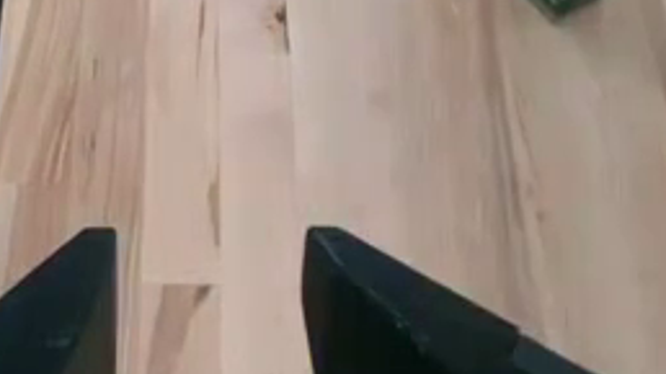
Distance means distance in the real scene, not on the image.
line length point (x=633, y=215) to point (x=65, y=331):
47.9 centimetres
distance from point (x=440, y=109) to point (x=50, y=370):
47.1 centimetres
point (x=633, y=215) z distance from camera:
51.5 centimetres
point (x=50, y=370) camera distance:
6.5 centimetres
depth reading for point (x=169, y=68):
51.1 centimetres
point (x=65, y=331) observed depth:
7.2 centimetres
